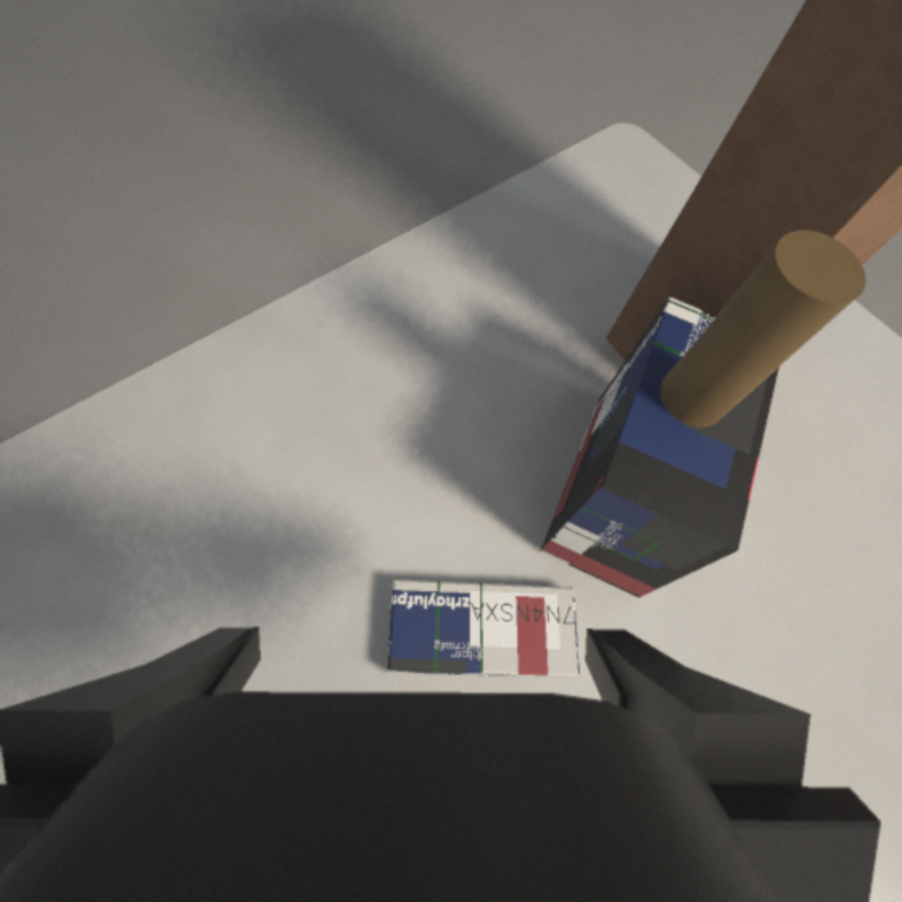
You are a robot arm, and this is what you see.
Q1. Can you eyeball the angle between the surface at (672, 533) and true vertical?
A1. 0°.

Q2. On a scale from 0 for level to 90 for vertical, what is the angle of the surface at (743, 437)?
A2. 0°.

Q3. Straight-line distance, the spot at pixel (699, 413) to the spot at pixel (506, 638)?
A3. 0.082 m.

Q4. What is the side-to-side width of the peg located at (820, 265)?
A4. 0.017 m.

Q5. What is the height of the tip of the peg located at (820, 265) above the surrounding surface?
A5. 0.049 m.

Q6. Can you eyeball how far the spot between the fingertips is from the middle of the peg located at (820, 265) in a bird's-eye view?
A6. 0.093 m.

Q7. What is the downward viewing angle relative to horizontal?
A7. 64°.

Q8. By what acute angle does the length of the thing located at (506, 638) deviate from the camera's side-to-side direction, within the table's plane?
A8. 1°.

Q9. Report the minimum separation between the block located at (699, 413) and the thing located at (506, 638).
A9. 0.008 m.

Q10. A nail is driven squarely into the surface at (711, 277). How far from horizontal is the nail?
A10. 0°.

